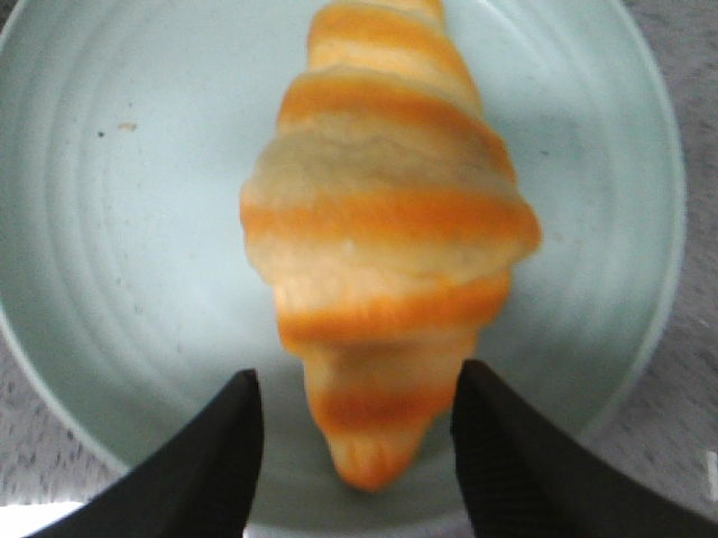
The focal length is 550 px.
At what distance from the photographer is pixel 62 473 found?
0.510ft

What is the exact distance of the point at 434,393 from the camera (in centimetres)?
13.8

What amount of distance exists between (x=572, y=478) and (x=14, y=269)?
0.14 metres

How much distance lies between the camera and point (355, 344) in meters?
0.13

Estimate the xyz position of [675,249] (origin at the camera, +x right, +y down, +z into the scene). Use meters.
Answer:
(0.093, -0.002, 0.164)

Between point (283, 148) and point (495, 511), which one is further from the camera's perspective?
point (283, 148)

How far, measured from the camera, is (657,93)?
0.17 metres

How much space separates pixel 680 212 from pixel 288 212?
120 mm

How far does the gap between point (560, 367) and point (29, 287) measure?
0.492 ft

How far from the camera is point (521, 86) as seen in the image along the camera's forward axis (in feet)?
0.61

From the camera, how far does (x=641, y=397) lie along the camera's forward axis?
18.0cm

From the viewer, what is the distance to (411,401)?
13.6 cm

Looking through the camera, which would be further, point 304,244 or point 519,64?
point 519,64

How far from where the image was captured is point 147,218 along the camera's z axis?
0.550 feet

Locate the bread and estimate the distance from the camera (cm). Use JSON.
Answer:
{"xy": [386, 235], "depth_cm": 12.7}

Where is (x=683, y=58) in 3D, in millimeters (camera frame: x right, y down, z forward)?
(119, -74, 206)

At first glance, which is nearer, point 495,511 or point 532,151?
point 495,511

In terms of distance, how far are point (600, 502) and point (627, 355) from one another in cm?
10.3
